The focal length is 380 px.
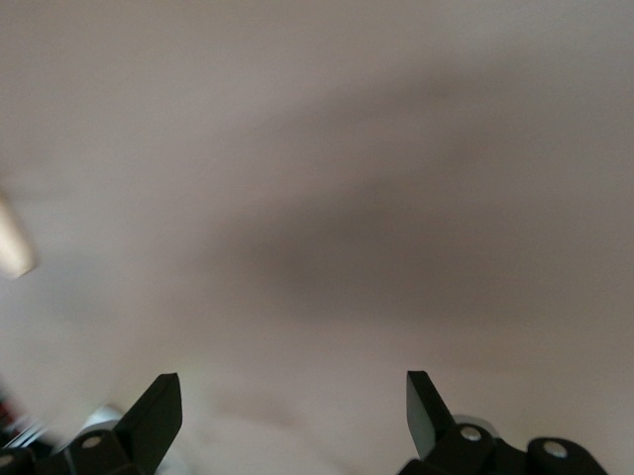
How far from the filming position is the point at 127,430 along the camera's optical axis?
11.1 centimetres

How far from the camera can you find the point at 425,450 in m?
0.119

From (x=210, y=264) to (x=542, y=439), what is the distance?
0.369m

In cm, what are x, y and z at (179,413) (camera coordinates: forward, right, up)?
(14.8, -5.4, -6.8)

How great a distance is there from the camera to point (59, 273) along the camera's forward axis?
58.7 centimetres

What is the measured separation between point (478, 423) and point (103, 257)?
0.487 m

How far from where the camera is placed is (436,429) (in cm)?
11.1

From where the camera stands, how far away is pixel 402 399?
1.254 ft

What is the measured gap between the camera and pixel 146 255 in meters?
0.469

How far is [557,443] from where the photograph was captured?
0.317ft

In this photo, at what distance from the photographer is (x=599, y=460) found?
289 millimetres

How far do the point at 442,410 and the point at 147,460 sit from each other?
9.4 centimetres

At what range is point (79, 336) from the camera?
25.76 inches

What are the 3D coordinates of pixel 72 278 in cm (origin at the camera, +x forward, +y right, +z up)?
(57.7, -37.4, -6.0)

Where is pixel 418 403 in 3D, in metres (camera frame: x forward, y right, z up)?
(0.128, 0.033, -0.055)
